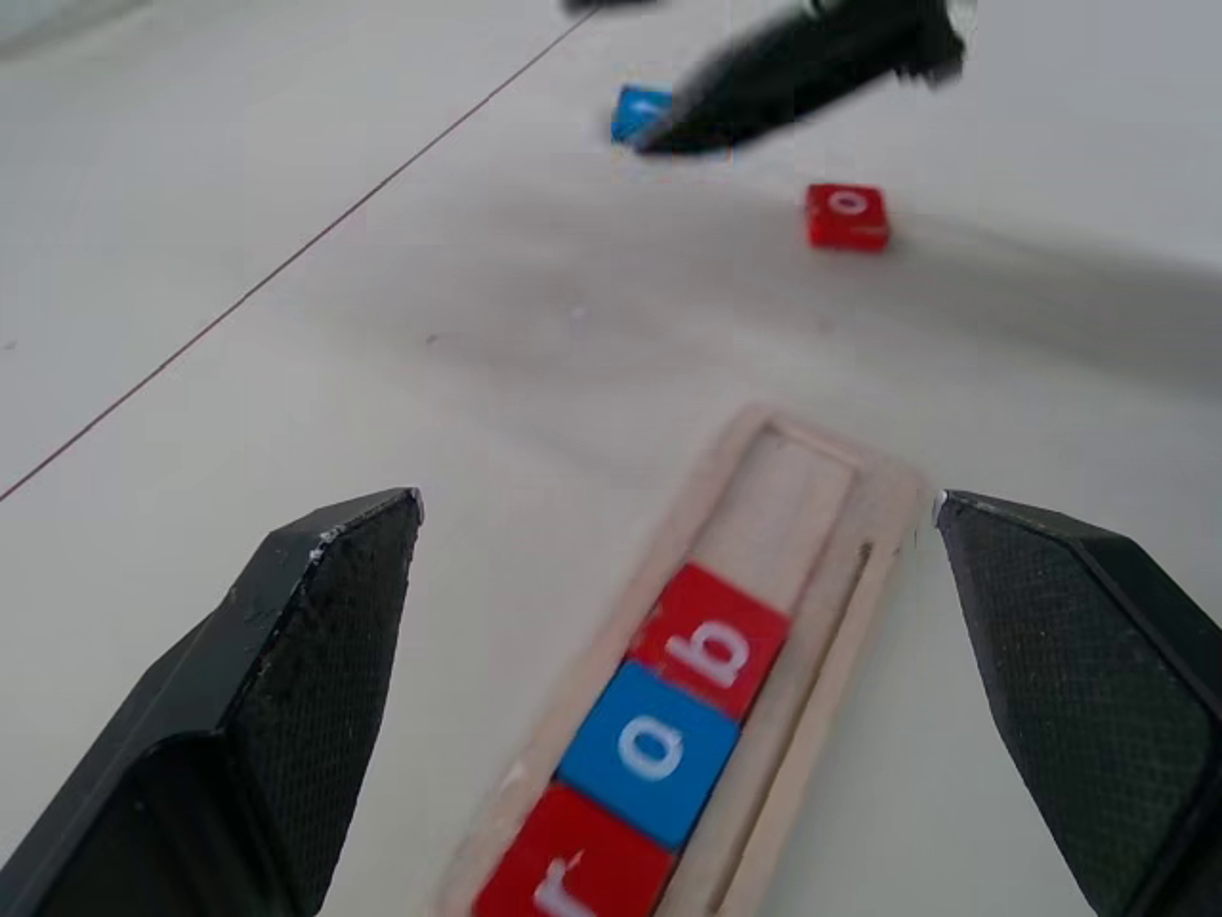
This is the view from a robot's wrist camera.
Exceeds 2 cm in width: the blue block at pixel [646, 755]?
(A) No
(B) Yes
B

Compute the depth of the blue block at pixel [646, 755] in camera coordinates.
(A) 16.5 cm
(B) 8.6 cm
A

